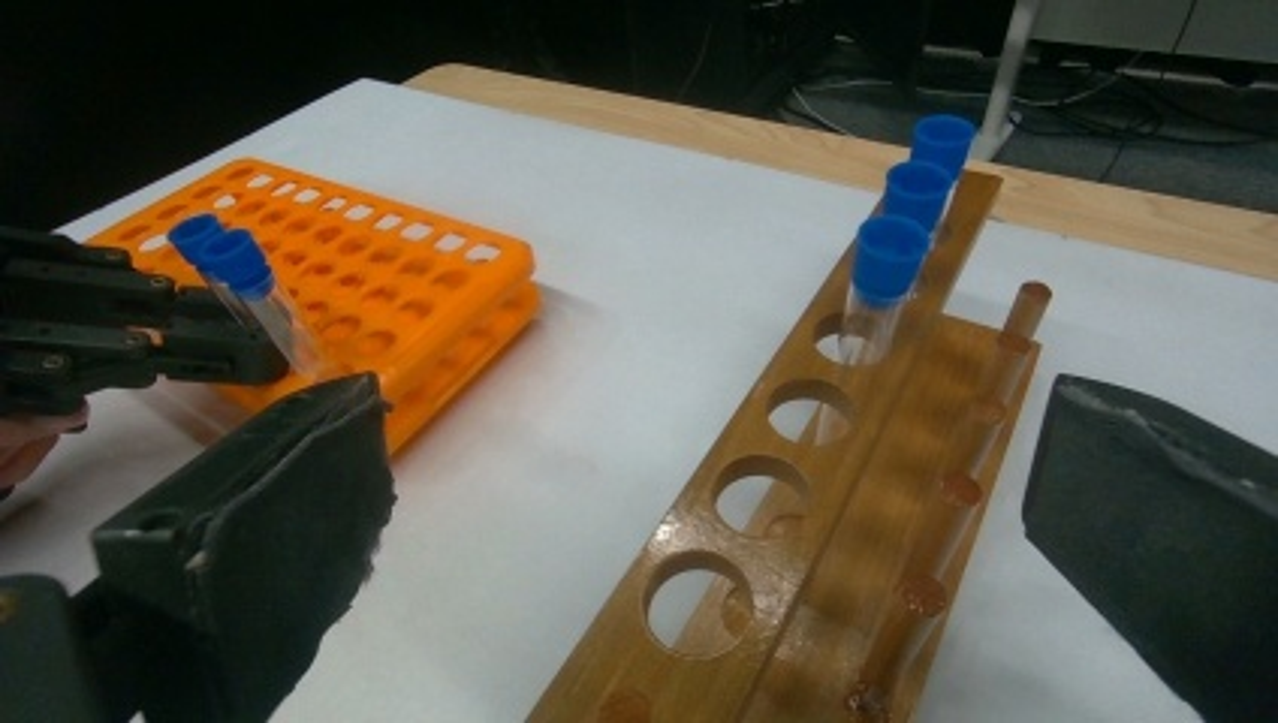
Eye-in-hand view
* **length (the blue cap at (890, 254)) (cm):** 2
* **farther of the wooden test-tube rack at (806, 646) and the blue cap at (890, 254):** wooden test-tube rack
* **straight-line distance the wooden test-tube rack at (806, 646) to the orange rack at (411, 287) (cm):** 21
